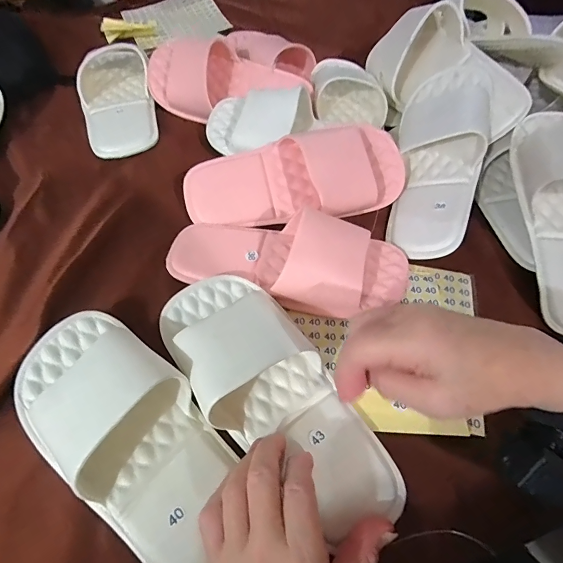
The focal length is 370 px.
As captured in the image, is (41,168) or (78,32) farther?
(78,32)

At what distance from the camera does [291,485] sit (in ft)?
0.728

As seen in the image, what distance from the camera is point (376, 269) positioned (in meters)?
0.364

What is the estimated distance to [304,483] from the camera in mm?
223

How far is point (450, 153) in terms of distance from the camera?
41.5cm

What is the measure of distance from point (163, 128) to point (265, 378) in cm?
38.0

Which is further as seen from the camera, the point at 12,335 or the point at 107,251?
the point at 107,251

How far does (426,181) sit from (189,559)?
40.4 cm

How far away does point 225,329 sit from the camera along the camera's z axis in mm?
292

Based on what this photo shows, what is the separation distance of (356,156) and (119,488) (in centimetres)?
35.6

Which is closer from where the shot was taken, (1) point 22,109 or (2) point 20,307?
(2) point 20,307

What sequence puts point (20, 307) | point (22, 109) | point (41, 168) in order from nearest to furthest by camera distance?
point (20, 307)
point (41, 168)
point (22, 109)

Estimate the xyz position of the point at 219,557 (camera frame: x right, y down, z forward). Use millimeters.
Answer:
(-36, 158, 215)

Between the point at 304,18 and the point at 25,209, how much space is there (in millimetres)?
621

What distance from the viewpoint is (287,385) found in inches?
11.74

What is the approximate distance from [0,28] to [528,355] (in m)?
0.770

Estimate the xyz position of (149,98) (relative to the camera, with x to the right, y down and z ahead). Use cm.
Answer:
(-18.6, -25.9, 52.8)

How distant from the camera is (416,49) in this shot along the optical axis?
1.759 feet

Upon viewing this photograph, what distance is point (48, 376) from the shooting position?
0.294 meters

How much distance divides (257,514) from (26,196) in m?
0.416

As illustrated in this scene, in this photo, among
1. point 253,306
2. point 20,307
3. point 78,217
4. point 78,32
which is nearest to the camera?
point 253,306

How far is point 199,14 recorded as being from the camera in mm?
710

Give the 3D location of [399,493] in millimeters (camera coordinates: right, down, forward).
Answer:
(83, 148, 261)
